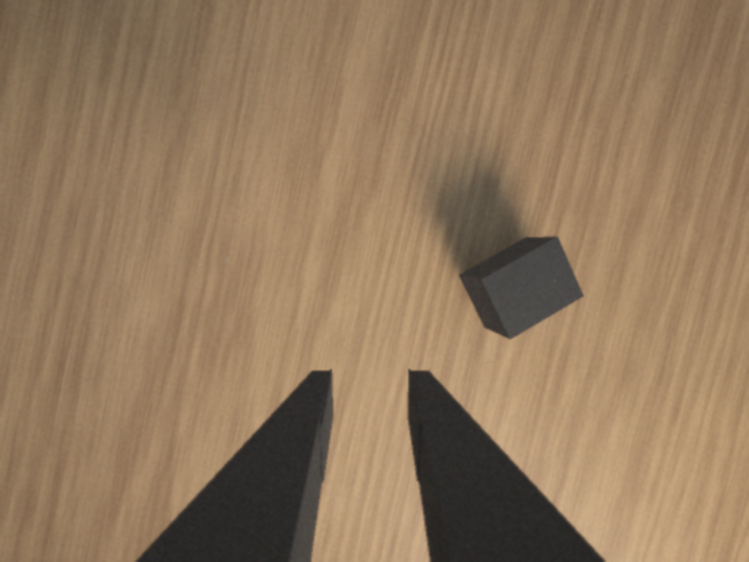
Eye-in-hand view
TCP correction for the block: 7.0 centimeters to the right, 1.5 centimeters up
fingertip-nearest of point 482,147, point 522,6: point 482,147
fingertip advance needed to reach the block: 6.6 centimeters
